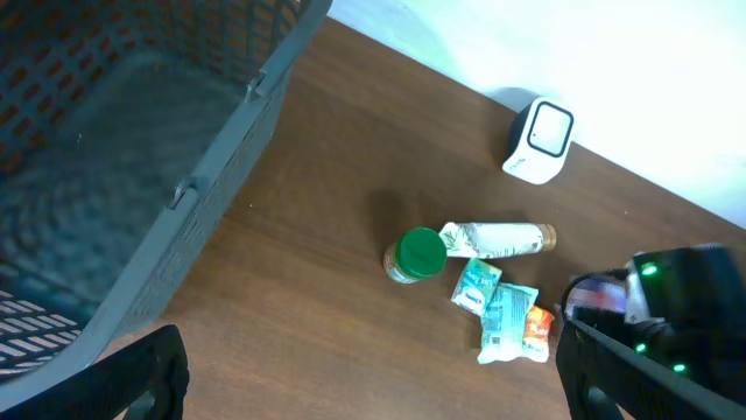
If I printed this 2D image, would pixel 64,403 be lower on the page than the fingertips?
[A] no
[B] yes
[B] yes
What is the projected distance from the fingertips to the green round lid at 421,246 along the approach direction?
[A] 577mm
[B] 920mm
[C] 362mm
[C] 362mm
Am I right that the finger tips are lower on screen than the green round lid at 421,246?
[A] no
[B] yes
[B] yes
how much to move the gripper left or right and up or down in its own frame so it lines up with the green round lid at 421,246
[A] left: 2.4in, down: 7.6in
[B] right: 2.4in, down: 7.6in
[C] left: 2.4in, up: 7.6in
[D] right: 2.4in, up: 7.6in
[B] right: 2.4in, down: 7.6in
